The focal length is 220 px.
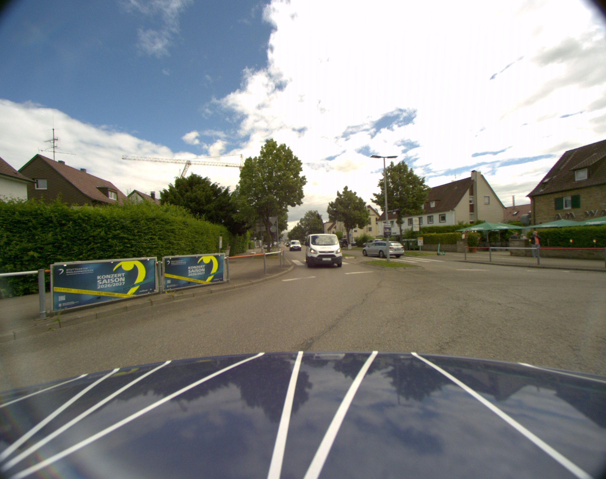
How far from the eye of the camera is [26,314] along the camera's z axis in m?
4.89

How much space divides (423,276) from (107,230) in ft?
40.4

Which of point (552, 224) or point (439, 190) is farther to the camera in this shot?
point (439, 190)

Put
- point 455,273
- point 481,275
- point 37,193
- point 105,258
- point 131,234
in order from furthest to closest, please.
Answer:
point 37,193 → point 455,273 → point 481,275 → point 131,234 → point 105,258

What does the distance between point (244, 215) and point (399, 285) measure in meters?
15.6

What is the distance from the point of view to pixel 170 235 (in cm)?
956

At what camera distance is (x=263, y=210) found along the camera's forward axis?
21.2 m

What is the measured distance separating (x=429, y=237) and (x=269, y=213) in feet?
63.0

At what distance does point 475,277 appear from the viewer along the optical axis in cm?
937

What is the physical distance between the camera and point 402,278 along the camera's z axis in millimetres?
8901

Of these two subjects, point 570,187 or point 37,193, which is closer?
point 37,193

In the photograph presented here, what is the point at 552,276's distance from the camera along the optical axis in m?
9.63

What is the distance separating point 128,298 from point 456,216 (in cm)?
4173

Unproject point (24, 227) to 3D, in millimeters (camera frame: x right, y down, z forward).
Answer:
(-7735, -341, 6060)

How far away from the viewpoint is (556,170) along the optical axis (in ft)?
91.3

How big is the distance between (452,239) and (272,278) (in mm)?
22046

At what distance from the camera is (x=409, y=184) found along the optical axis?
24.2 metres

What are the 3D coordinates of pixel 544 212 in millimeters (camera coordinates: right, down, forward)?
(28863, -3263, 26560)

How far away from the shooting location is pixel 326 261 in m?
12.3

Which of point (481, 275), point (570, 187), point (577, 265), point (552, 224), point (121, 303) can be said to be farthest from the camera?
point (570, 187)

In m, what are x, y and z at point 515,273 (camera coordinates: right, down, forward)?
(10.01, 1.60, 10.45)

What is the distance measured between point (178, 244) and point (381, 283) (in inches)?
346

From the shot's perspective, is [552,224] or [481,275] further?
[552,224]
